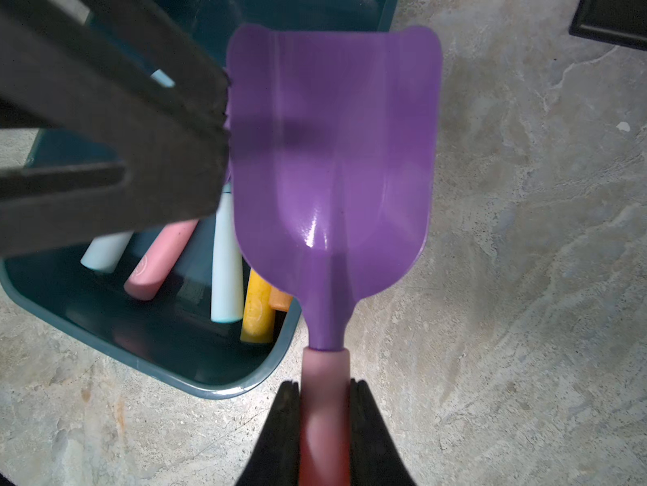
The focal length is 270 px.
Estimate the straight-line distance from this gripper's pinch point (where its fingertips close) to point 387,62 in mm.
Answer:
113

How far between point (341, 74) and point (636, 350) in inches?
10.17

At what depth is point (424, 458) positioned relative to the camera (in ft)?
0.66

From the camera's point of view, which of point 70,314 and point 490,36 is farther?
point 490,36

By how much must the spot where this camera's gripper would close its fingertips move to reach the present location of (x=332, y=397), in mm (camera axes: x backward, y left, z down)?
(12, -4, -6)

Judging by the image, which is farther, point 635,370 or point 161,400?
point 161,400

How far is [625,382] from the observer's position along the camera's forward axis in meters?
0.19

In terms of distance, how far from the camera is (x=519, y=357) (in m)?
0.20

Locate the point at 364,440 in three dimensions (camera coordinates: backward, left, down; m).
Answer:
(-0.068, -0.010, 0.046)

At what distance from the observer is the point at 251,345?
207 millimetres

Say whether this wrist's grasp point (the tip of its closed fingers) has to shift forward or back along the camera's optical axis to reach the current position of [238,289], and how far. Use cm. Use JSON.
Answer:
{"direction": "forward", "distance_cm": 12.1}

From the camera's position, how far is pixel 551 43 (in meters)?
0.23

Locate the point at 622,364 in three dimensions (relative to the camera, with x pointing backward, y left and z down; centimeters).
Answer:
(-19.1, -20.4, 7.7)

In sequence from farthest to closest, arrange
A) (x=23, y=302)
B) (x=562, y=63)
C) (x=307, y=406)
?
(x=562, y=63), (x=23, y=302), (x=307, y=406)

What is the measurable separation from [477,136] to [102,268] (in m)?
0.34

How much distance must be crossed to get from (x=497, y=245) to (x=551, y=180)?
62 mm

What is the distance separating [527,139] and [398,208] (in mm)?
184

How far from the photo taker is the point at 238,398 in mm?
226

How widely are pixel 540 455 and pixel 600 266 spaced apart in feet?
0.43

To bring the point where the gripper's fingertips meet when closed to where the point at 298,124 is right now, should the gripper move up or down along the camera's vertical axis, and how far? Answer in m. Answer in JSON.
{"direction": "up", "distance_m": 0.090}

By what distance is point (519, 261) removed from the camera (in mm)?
209

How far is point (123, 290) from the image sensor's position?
0.24 metres

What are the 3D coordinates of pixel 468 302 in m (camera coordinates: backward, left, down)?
(-0.210, -0.110, 0.042)

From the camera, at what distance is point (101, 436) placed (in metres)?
0.24

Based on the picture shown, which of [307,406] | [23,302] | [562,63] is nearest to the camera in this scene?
[307,406]

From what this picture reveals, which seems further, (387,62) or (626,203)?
(626,203)

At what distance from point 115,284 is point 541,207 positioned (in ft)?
1.18
